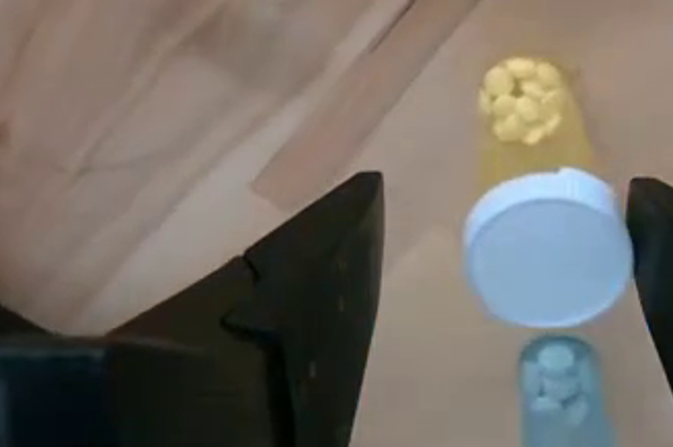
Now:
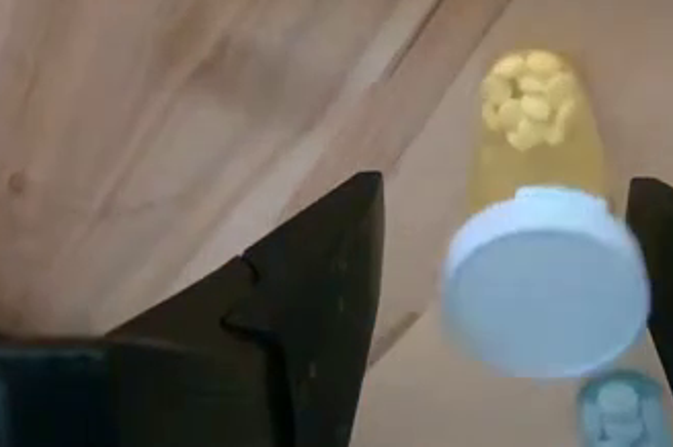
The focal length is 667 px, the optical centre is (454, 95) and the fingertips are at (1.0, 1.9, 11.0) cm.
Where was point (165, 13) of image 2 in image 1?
out of view
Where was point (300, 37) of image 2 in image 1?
[295, 8]
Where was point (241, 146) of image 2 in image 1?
[228, 108]
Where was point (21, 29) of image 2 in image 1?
out of view
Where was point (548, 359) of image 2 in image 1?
[538, 312]
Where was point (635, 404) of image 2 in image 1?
[571, 365]
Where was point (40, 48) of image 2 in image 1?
[40, 3]
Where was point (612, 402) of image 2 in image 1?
[551, 362]
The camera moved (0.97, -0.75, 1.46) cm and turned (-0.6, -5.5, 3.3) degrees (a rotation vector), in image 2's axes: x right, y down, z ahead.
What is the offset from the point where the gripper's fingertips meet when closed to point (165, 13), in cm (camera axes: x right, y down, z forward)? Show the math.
Same point in image 1: out of view, so can't triangulate
Estimated depth ≈ 14.0 cm
Right of the camera = (x - centre x) × depth / focal length = (165 - 454) × 14.0 / 667 = -6.1 cm
Down from the camera = (y - centre y) × depth / focal length = (13 - 95) × 14.0 / 667 = -1.7 cm
Offset = (right, down, depth) - fingertips = (-6.1, -1.7, 14.0) - (1.0, 1.9, 11.0) = (-7.1, -3.6, 3.0) cm
Between the fingers? no
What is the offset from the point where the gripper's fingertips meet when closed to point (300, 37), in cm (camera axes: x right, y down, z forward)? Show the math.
Same point in image 1: (295, 8)
Lens distortion: small
Without the rotation = (295, 8) rotated by (0.6, 5.5, -3.3) degrees = (356, 10)
Shift in x = 356 - 300 = 56 px
Pixels from centre = 356 - 454 = -98 px
Depth = (focal length × move right - pixels from centre × move ahead) / shift = (667 × 0.97 - (-98) × 1.46) / 56 = (646.99 - (-143.08)) / 56 = 790.07 / 56 = 14.1 cm
Right of the camera = (x - centre x) × depth / focal length = (300 - 454) × 14.1 / 667 = -3.3 cm
Down from the camera = (y - centre y) × depth / focal length = (37 - 95) × 14.1 / 667 = -1.2 cm
Offset = (right, down, depth) - fingertips = (-3.3, -1.2, 14.1) - (1.0, 1.9, 11.0) = (-4.3, -3.1, 3.1) cm
Between the fingers? no
